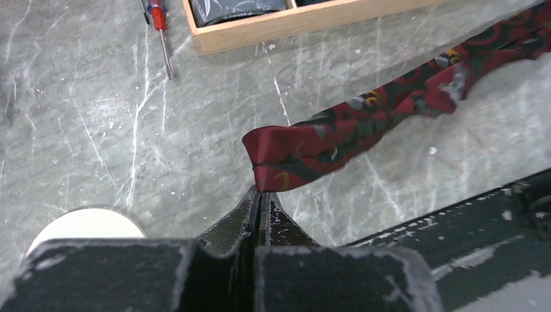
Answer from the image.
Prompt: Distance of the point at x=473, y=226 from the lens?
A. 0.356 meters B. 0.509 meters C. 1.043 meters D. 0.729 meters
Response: A. 0.356 meters

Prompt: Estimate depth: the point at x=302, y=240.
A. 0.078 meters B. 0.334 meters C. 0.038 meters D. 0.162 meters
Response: A. 0.078 meters

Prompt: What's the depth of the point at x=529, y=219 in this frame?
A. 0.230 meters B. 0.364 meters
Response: B. 0.364 meters

